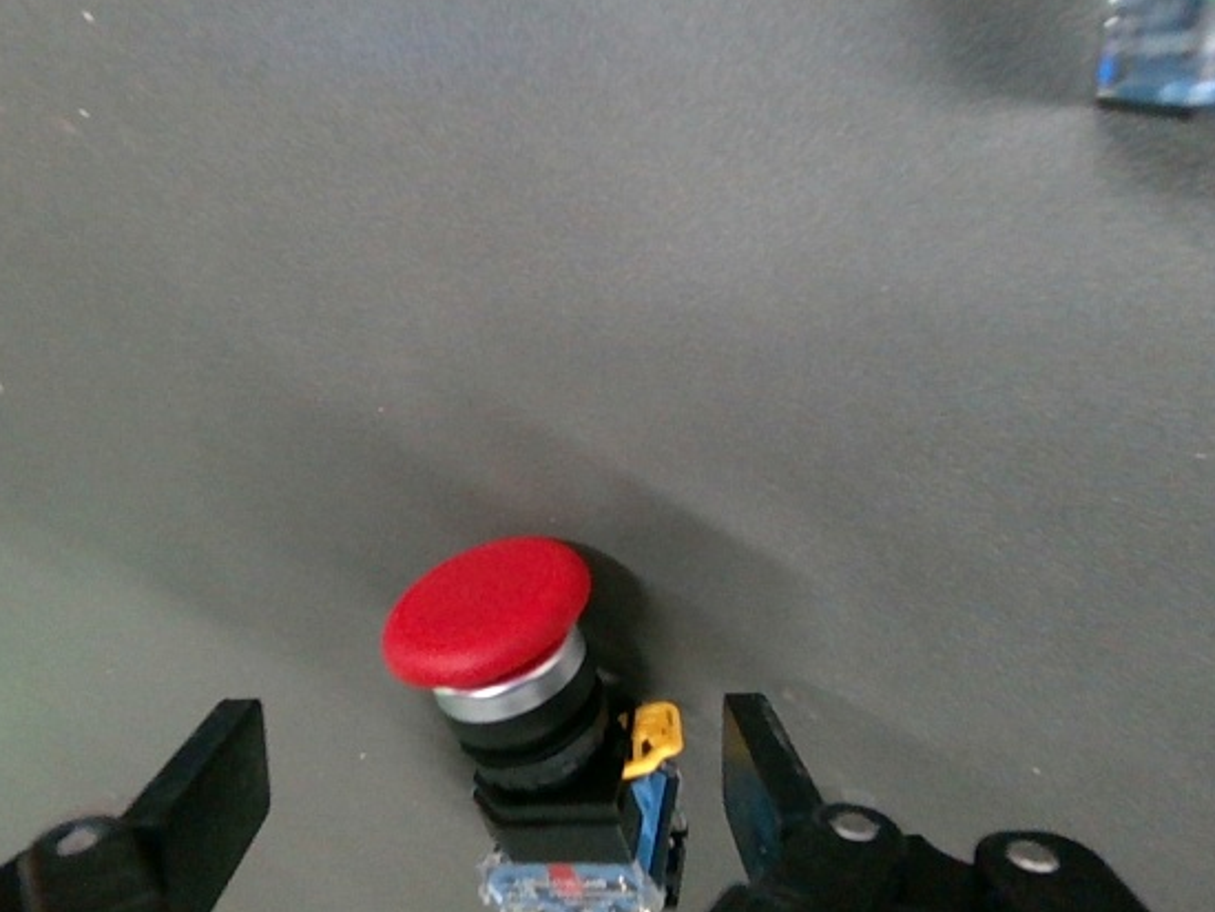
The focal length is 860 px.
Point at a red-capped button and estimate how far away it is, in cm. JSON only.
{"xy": [496, 607], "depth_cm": 14.2}
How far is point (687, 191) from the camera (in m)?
0.133
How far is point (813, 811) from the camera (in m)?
0.114
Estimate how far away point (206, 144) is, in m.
0.152
